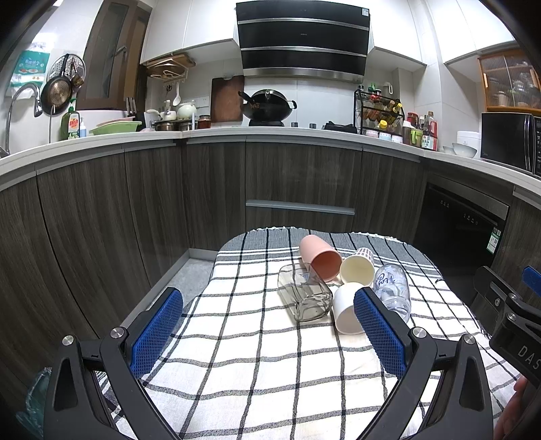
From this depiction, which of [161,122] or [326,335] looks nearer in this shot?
[326,335]

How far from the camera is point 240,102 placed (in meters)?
1.378

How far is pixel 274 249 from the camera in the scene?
529mm

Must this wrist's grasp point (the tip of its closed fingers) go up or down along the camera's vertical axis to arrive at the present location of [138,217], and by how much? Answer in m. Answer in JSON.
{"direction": "up", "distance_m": 0.089}

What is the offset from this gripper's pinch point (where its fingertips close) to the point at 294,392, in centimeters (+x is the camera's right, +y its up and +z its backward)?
(3.2, -16.0, -6.2)

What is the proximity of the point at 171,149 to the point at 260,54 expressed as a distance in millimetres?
931

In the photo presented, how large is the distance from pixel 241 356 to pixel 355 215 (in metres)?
0.990

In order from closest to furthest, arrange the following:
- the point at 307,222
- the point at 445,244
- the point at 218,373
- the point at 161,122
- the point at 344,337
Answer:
the point at 218,373
the point at 344,337
the point at 445,244
the point at 307,222
the point at 161,122

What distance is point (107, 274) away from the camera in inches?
23.55

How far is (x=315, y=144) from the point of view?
943mm

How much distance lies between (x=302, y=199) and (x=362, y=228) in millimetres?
379

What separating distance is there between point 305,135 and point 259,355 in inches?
36.90

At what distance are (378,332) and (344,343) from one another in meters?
0.233

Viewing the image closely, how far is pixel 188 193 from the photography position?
115.0cm

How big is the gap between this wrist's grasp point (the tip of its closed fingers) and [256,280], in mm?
290

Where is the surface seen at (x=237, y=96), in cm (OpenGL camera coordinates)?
(-23.5, 103.1, -136.2)

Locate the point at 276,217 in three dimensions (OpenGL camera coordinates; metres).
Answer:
(0.043, 0.067, -1.129)

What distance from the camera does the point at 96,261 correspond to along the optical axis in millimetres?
546

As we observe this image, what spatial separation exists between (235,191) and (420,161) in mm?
1050

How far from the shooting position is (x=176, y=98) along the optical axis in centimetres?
130.8

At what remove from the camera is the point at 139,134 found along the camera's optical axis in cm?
66.8

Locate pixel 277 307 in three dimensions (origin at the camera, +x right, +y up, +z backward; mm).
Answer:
(15, -133, -339)

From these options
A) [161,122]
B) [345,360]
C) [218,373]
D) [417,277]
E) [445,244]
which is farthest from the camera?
[161,122]

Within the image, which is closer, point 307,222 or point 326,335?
point 326,335

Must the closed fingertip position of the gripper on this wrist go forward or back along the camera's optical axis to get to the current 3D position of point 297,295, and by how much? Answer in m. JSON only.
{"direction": "forward", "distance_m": 0.166}

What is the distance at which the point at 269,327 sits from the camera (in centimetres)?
29.8

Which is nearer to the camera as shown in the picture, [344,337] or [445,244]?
[344,337]
